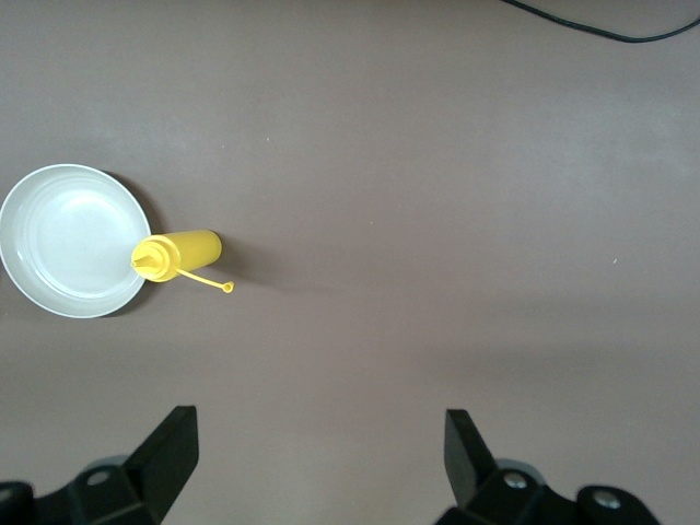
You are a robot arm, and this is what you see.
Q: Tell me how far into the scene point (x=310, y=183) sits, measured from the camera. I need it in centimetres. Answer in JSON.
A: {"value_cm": 54.5}
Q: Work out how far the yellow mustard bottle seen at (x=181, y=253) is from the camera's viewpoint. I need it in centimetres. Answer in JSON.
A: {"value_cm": 43.3}
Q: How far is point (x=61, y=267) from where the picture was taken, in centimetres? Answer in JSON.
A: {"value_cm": 55.9}
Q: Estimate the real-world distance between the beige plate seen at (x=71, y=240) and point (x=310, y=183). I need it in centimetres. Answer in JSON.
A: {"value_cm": 32.5}
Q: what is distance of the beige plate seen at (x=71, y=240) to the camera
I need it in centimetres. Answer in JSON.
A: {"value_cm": 55.4}
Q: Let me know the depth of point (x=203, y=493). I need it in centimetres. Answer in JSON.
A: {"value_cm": 61.4}
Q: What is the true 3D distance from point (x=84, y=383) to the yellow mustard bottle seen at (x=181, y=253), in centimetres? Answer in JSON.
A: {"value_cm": 31.2}
